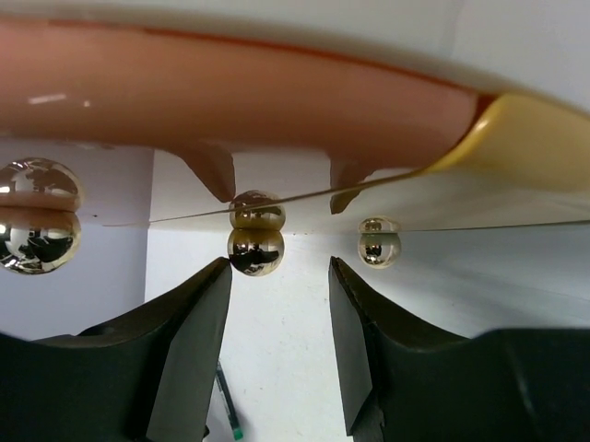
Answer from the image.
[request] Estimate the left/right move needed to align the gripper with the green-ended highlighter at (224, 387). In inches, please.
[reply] 3.3 inches left.
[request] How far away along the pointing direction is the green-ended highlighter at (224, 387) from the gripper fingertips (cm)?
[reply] About 4.8 centimetres.
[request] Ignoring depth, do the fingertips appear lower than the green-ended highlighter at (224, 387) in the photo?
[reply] No.
